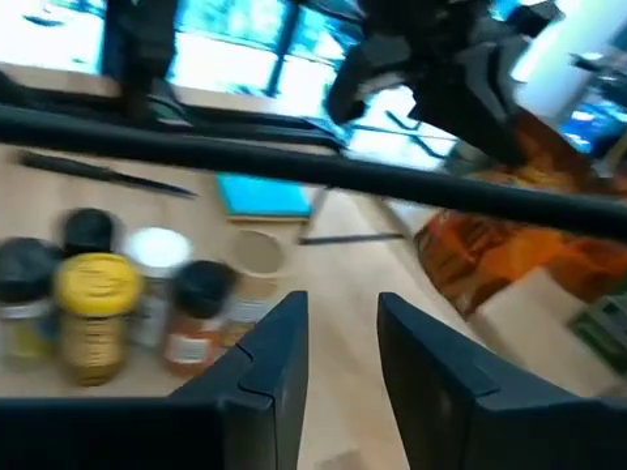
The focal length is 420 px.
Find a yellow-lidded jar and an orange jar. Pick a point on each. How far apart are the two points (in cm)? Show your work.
Yellow-lidded jar: pixel (98, 280), depth ≈ 28.6 cm
Orange jar: pixel (203, 281), depth ≈ 32.1 cm
Offset in the image plane ≈ 6.3 cm
Depth offset = 32.1 - 28.6 = 3.5 cm
Total distance = √(offset in the image plane² + depth offset²) = √(6.3² + 3.5²) = 7.2 cm
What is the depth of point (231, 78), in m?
2.97
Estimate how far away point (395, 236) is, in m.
0.67
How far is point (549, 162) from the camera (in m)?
0.26
